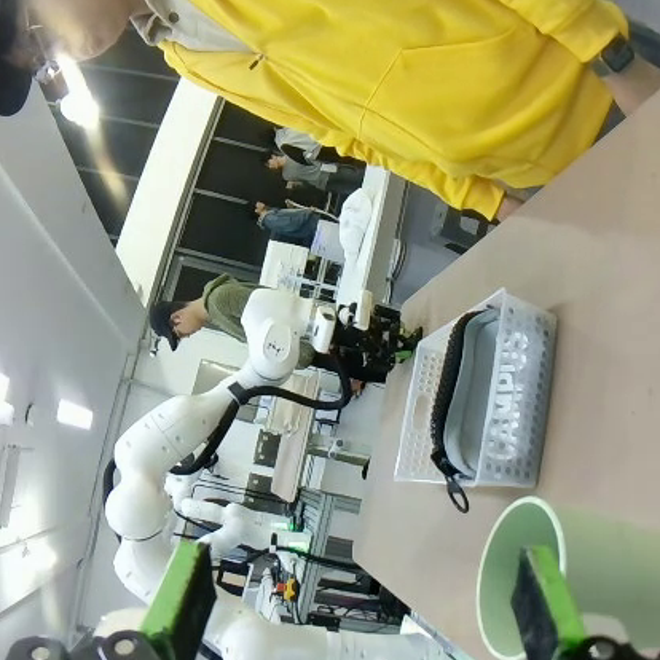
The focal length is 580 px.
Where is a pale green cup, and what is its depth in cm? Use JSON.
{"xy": [624, 587], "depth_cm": 25.1}
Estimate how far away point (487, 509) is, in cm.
66.9
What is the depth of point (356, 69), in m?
0.647
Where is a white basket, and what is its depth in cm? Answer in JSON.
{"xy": [520, 383], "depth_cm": 58.5}
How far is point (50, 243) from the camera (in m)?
3.188
